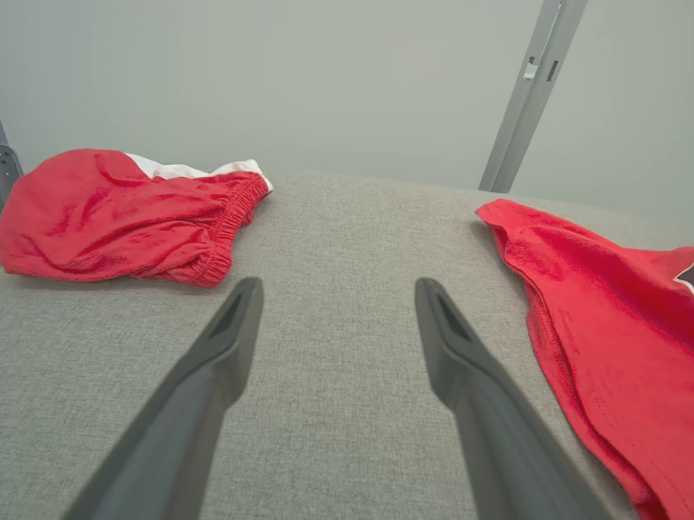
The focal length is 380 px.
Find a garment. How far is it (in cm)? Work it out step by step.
Pixel: (171, 225)
Edge pixels: (4, 209), (241, 225)
Size in the image = sqrt((241 - 4)^2 + (225 - 209)^2) = 238 px
True size ≈ 18.0 cm
Depth = focal length * true size / size in the image = 380 * 18.0 / 238 = 28.7 cm
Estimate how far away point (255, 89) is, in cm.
69.3
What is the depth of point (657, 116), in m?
0.71
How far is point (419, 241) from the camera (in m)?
0.35
